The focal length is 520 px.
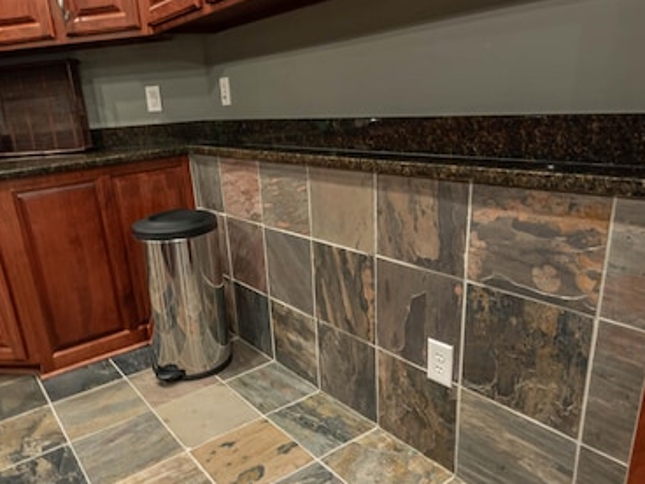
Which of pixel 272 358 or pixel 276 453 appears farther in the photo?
pixel 272 358

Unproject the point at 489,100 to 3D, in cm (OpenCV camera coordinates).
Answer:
(42, -35, 140)

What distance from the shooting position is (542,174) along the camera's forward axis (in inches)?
43.2

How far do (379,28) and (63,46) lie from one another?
57.9 inches

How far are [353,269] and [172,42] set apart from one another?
5.45ft

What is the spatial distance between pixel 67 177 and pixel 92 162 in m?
0.12

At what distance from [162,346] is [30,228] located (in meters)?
0.70

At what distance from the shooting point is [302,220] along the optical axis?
1779mm

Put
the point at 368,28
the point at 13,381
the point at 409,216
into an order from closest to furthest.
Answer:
the point at 409,216 → the point at 368,28 → the point at 13,381

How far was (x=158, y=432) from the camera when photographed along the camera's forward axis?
1.65 meters

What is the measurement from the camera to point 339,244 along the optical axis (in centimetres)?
166

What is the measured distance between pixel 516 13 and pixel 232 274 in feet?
4.71

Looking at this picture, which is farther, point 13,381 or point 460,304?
point 13,381

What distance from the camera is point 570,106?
48.8 inches

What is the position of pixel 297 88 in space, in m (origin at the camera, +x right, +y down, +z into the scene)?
(-0.11, -0.58, 2.04)

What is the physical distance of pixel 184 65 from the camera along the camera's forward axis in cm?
261

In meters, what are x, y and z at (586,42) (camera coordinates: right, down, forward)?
(0.55, -0.41, 1.20)

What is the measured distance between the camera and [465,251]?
130 centimetres

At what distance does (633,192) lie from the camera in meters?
0.98

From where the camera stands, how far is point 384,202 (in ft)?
4.84

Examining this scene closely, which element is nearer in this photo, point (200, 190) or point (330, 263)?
point (330, 263)

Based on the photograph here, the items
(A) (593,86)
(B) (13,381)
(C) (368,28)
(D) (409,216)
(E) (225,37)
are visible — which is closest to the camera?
(A) (593,86)

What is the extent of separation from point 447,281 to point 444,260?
0.05 m
